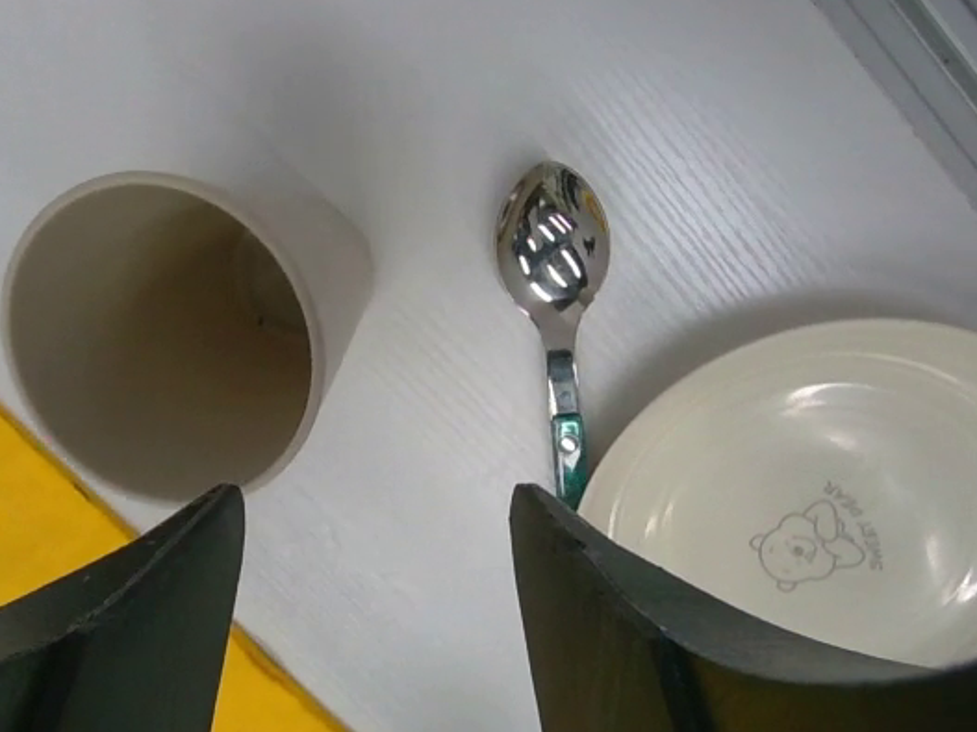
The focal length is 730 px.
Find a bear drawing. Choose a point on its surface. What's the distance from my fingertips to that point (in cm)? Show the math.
Where the fingertips would meet: at (374, 496), depth ~ 14.9 cm
Bear drawing: at (807, 547), depth ~ 30.0 cm
Ahead = object depth - fingertip depth = 30.0 - 14.9 = 15.1 cm
Right of the fingertips ~ 17.6 cm
Down from the fingertips ~ 4.2 cm
Total distance = sqrt(ahead**2 + right**2 + down**2) = sqrt(15.1**2 + 17.6**2 + 4.2**2) = 23.6 cm
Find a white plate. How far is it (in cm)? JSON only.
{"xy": [803, 479], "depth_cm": 29.1}
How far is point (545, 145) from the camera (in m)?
0.270
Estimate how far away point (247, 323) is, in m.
0.308
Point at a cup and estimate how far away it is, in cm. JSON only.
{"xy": [177, 330], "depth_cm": 25.4}
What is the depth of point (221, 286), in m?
0.297
